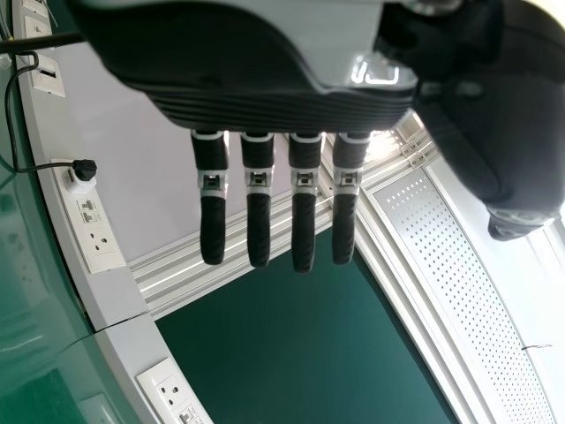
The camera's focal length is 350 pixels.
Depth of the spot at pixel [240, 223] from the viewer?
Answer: 0.70 metres
